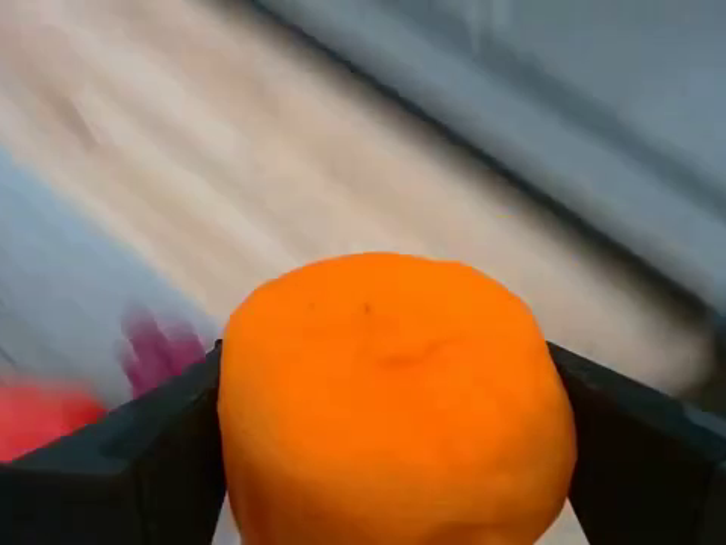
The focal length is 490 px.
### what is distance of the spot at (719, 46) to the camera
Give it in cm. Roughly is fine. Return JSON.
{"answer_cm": 47}

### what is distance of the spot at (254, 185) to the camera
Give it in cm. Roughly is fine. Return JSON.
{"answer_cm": 35}

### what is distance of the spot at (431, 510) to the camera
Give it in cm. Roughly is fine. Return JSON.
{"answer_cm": 7}

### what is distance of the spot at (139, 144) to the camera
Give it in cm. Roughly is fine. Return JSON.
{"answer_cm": 35}

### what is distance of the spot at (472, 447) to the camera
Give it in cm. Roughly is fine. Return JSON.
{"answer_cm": 7}

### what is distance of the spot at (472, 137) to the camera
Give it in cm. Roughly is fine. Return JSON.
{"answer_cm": 38}

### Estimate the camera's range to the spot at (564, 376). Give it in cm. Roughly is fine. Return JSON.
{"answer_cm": 9}

